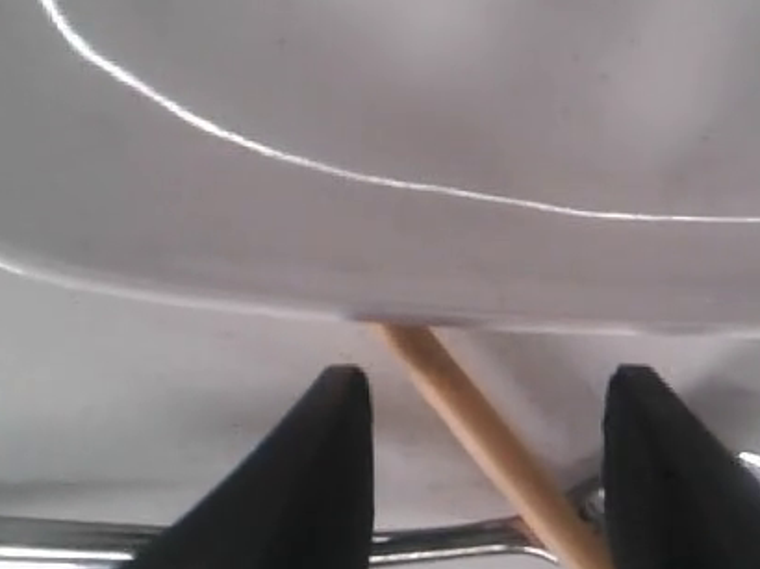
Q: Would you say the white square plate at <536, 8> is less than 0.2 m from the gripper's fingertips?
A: Yes
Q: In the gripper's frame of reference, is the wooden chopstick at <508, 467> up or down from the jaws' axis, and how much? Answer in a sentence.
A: The up/down offset of the wooden chopstick at <508, 467> from the tool axis, in the gripper's frame, is 0.02 m down.
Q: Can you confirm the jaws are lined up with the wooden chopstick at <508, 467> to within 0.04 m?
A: Yes
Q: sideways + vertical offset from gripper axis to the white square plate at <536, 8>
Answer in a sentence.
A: The in-plane displacement from the gripper axis to the white square plate at <536, 8> amounts to 0.01 m right and 0.05 m up.
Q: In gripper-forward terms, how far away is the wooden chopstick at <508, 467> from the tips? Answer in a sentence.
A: The approach-axis offset between the TCP and the wooden chopstick at <508, 467> is 0.02 m.
